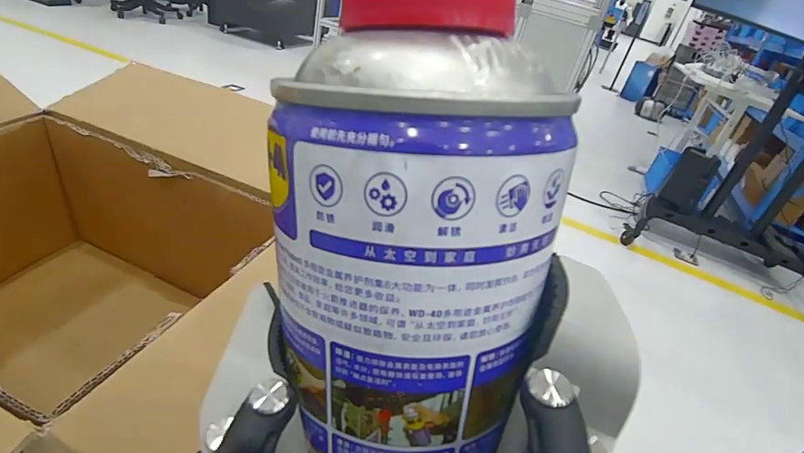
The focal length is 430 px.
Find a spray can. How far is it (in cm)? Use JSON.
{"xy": [416, 233], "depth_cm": 7.2}
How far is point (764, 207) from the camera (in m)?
2.205
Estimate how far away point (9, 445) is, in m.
0.180
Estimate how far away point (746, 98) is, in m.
2.165
